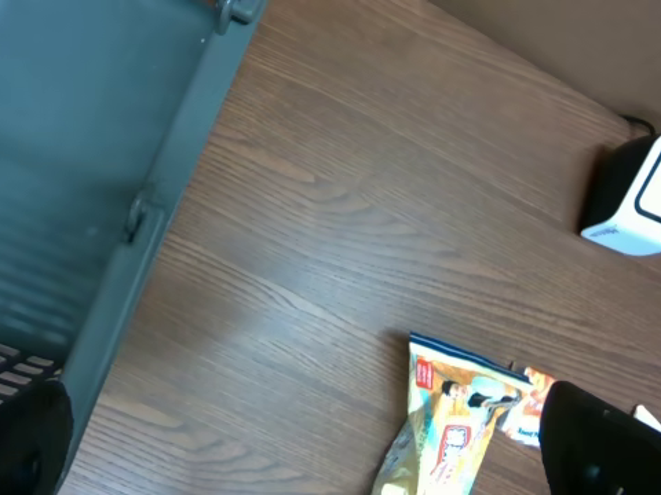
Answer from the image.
Q1. Along the gripper's forward direction, how far do the fingertips have left to the grey basket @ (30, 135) in cm? Just the number.
A1. 36.4

Q2. The grey basket sits on which side of the fingers, left or right?
A2. left

